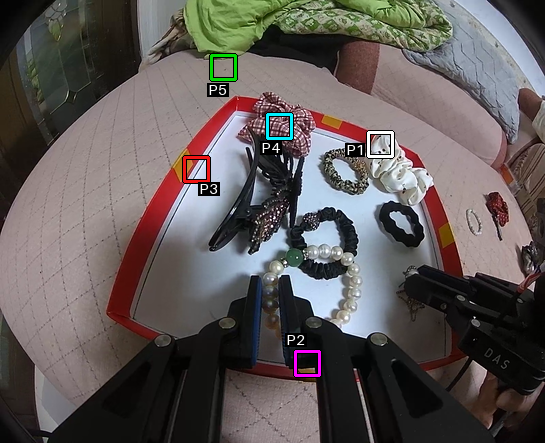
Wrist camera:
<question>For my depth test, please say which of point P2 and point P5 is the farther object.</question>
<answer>Point P5.</answer>
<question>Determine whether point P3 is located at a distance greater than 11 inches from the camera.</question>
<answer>Nope.</answer>
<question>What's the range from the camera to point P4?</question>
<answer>7 inches.</answer>
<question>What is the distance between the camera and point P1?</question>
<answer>8 inches.</answer>
